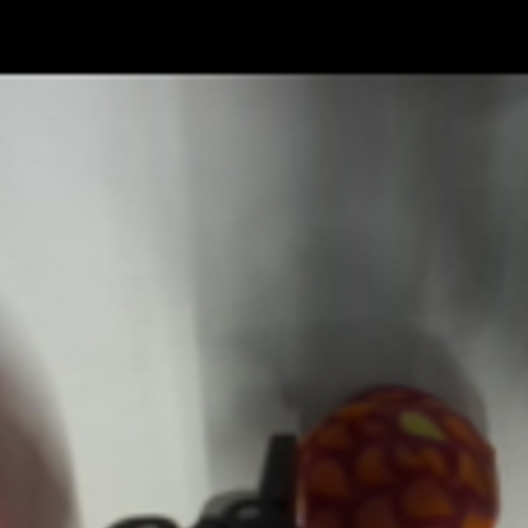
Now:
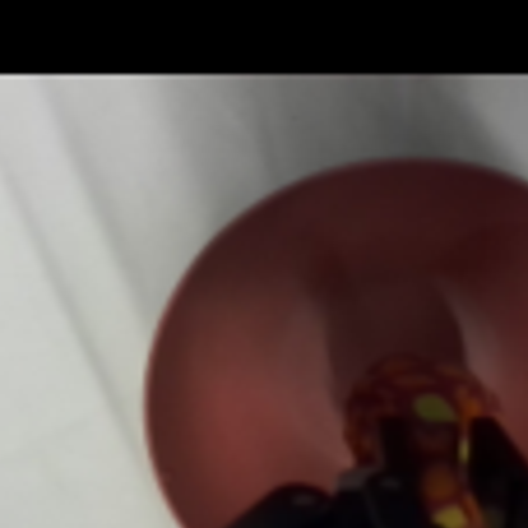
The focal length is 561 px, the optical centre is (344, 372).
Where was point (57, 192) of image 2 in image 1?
out of view
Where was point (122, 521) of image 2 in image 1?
out of view
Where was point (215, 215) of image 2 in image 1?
out of view
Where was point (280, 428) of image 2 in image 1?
out of view
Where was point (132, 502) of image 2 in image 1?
out of view
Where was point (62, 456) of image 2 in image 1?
out of view
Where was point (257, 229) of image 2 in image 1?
out of view
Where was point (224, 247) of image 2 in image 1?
out of view
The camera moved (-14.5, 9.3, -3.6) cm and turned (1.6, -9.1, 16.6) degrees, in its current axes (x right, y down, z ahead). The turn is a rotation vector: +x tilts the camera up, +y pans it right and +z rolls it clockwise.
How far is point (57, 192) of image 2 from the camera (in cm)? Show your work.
Same point in image 1: out of view, so can't triangulate
Depth: about 22.6 cm
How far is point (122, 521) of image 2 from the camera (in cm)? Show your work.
Same point in image 1: out of view, so can't triangulate
Depth: about 27.0 cm
